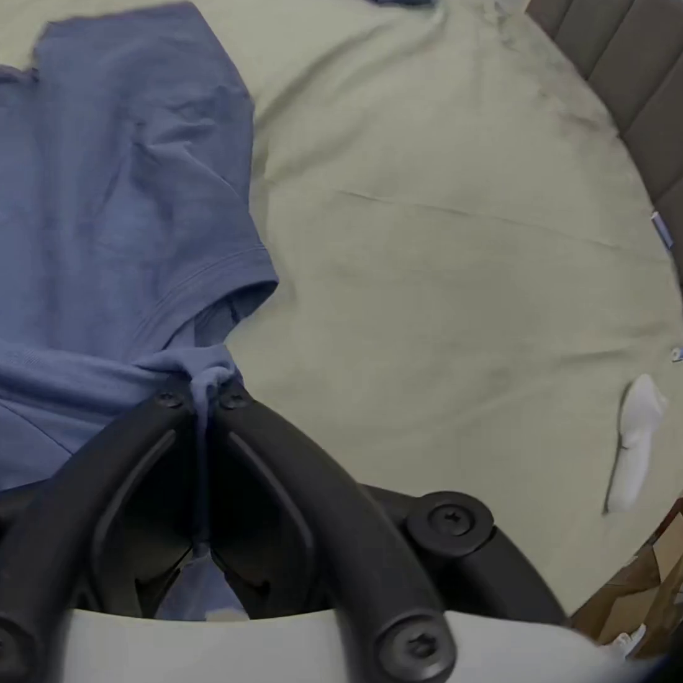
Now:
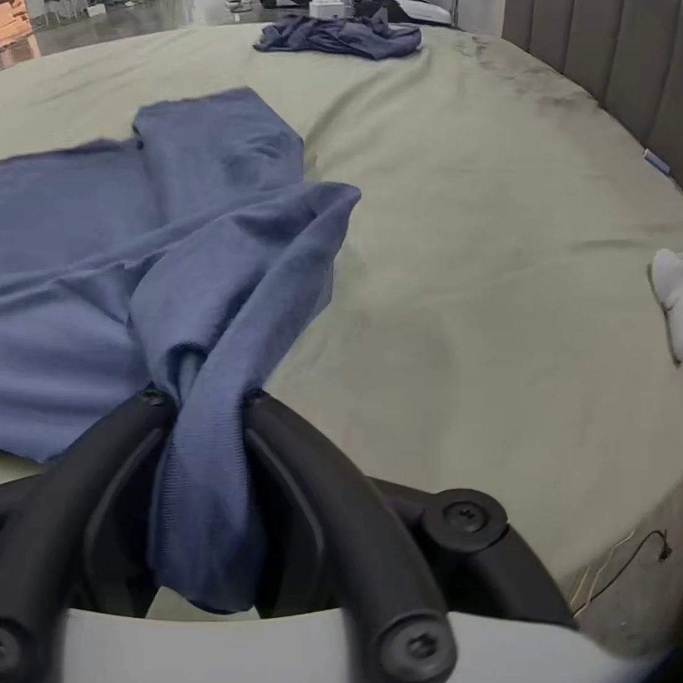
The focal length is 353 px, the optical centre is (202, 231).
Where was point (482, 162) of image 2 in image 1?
[489, 201]
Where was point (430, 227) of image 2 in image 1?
[398, 313]
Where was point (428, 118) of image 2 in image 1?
[433, 112]
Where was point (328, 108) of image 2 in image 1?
[303, 68]
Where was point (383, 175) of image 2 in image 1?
[363, 204]
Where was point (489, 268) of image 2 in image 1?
[453, 388]
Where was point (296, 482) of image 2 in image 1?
on the gripper
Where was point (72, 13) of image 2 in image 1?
out of view
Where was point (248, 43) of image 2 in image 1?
out of view
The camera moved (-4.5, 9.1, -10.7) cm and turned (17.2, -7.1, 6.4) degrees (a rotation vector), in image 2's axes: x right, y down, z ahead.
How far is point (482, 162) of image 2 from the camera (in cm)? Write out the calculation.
Match in image 1: (489, 201)
Lens distortion: too large to triangulate
Estimated depth ≈ 31.3 cm
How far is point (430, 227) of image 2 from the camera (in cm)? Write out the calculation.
Match in image 1: (398, 313)
Lens distortion: too large to triangulate
Estimated depth ≈ 26.0 cm
